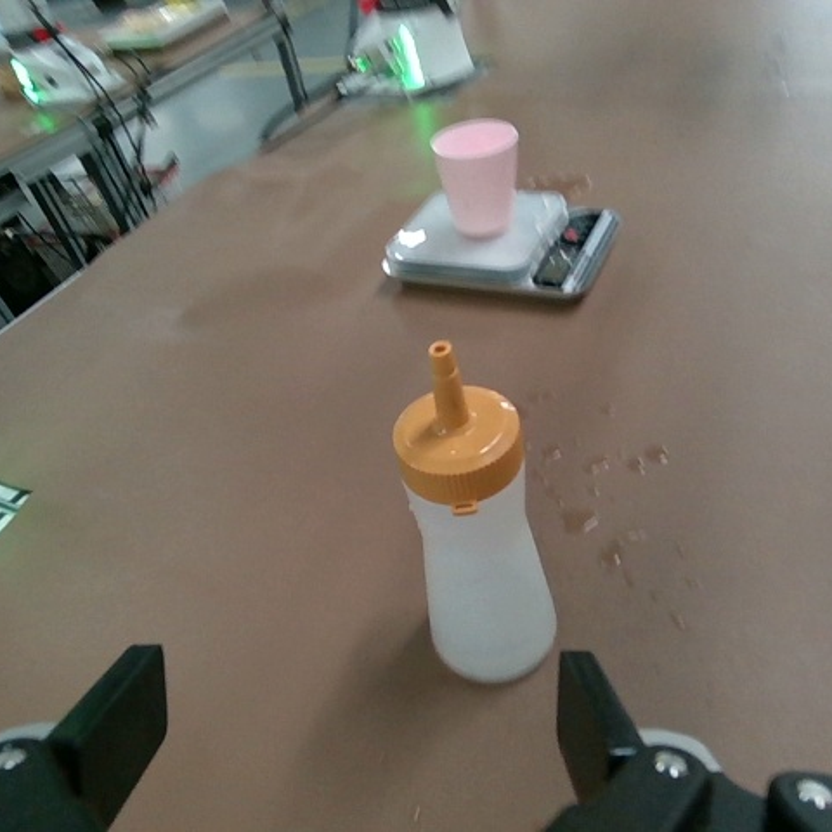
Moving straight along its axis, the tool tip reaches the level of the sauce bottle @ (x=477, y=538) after 0.12 m.
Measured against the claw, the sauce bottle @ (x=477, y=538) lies right.
